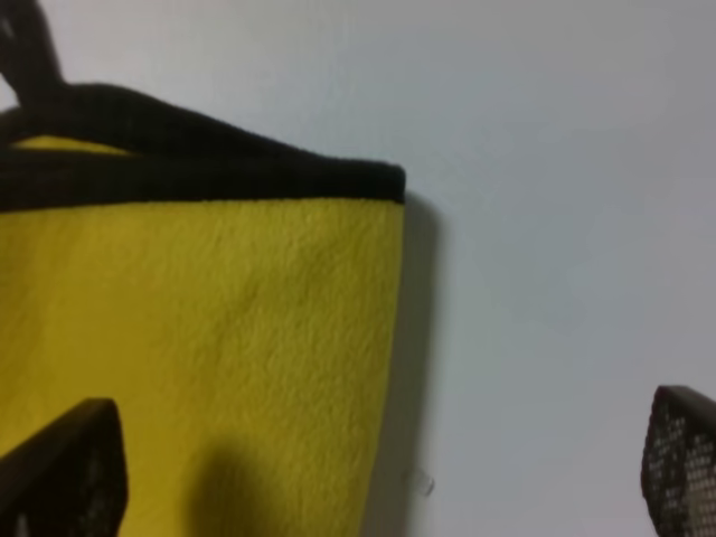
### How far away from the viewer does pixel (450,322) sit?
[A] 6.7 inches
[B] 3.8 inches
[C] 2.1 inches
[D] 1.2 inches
A

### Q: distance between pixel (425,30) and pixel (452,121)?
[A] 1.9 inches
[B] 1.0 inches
B

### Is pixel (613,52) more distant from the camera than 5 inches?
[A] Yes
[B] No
A

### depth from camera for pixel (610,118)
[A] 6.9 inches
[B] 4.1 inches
A

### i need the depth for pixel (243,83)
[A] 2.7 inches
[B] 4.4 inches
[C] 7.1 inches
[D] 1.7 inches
C

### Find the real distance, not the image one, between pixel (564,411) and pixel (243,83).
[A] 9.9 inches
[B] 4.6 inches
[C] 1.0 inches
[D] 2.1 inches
B

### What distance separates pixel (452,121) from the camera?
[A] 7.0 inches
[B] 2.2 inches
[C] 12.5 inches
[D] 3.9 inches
A

